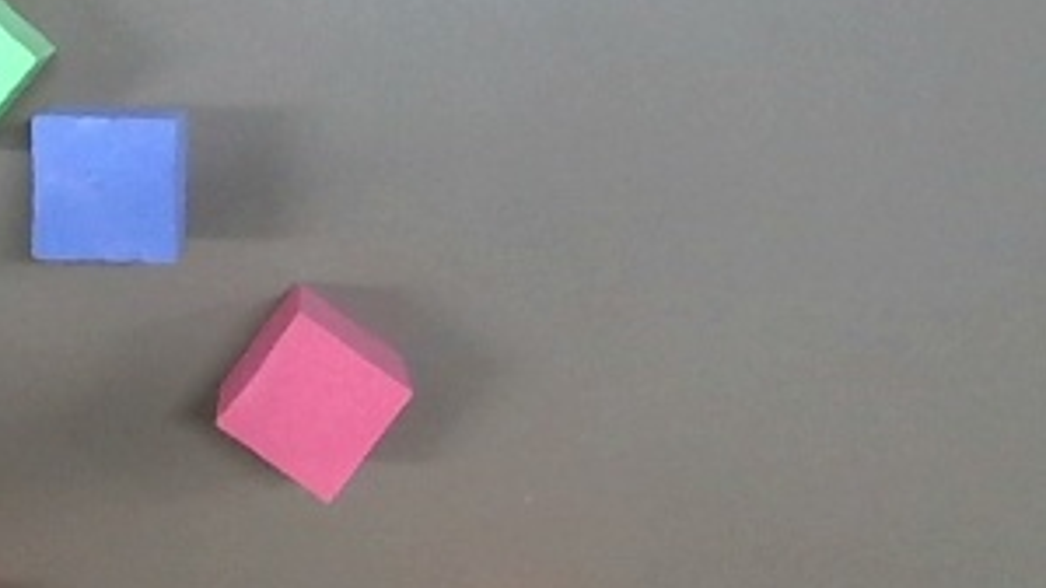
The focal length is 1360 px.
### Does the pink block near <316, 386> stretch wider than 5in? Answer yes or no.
No.

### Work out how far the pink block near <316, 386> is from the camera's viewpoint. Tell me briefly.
21.9in from the camera.

